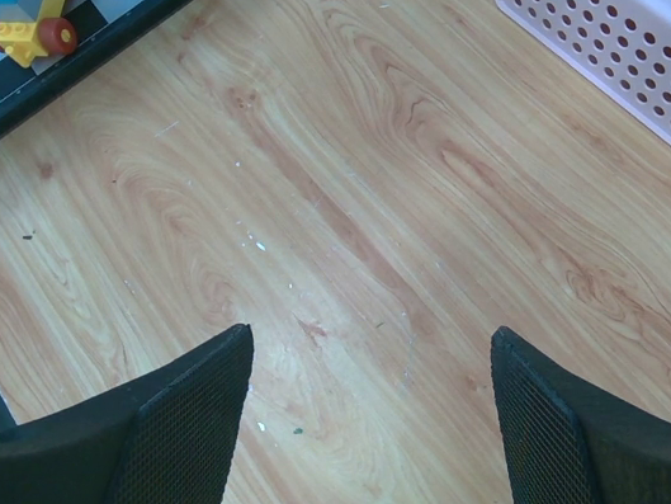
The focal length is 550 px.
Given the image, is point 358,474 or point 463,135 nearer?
point 358,474

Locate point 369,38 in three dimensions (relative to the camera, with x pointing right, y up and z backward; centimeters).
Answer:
(2.8, 16.9, -43.7)

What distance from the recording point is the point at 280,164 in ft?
1.376

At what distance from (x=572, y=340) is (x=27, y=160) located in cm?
44.2

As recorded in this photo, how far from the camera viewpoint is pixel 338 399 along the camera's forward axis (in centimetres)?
35.8

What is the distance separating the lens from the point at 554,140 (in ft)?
1.239

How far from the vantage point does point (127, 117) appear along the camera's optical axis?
1.517ft

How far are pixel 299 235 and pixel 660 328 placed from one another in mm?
250

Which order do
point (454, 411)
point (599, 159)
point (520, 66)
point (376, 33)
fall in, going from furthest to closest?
1. point (376, 33)
2. point (520, 66)
3. point (599, 159)
4. point (454, 411)

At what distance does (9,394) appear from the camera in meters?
0.411

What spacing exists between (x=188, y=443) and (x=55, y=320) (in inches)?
14.29

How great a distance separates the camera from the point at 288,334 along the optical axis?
0.379 meters

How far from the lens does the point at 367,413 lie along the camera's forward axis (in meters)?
0.351

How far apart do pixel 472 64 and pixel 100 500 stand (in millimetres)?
403

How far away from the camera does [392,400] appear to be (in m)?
0.350

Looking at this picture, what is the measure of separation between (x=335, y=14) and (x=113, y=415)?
42.5cm

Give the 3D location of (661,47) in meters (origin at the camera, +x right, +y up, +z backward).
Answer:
(0.199, 0.125, -0.316)

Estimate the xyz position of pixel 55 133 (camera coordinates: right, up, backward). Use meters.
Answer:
(-0.227, 0.096, -0.473)

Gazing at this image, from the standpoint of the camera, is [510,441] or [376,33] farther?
[376,33]

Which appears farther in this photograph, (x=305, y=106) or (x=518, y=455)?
(x=305, y=106)

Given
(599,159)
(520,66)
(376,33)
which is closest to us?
(599,159)

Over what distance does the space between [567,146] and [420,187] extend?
108 mm

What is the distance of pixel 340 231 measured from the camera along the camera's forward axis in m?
0.393
